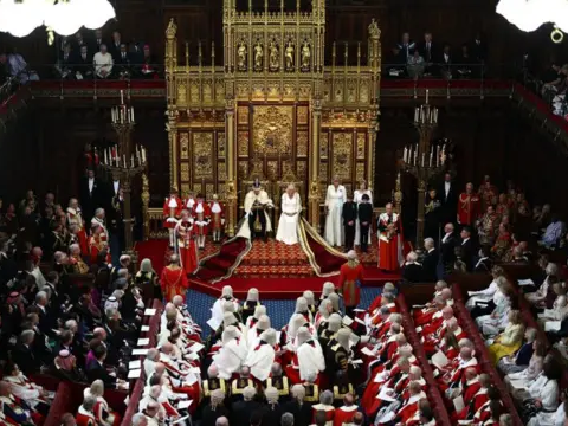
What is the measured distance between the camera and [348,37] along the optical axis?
30.1 m

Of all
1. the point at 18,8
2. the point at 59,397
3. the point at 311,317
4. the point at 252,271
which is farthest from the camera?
the point at 252,271

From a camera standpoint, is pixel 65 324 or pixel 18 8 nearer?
pixel 18 8

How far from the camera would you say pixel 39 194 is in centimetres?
3054

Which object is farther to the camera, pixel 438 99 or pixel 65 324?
pixel 438 99

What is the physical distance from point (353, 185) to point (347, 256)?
19.6 feet

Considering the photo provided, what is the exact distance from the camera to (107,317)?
66.9ft

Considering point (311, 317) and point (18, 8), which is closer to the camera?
point (18, 8)

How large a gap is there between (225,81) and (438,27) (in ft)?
21.1

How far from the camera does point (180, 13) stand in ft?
97.6

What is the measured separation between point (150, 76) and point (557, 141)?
10.6 meters

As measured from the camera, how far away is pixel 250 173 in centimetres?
2898

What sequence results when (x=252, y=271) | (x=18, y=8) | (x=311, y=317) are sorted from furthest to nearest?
(x=252, y=271) > (x=311, y=317) > (x=18, y=8)

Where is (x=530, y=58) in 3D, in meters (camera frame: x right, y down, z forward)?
(6.36, -3.98, 29.21)

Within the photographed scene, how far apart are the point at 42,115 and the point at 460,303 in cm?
1372

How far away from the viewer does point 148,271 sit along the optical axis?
894 inches

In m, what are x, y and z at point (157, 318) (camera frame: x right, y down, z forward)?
(-2.36, 1.98, 21.12)

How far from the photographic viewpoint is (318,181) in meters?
29.2

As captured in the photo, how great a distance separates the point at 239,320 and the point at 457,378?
171 inches

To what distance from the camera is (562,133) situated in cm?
2488

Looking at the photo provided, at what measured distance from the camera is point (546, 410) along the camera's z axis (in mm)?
17356

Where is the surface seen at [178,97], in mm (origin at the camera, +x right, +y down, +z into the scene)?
(-2688, -2928, 28645)

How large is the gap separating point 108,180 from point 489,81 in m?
10.2
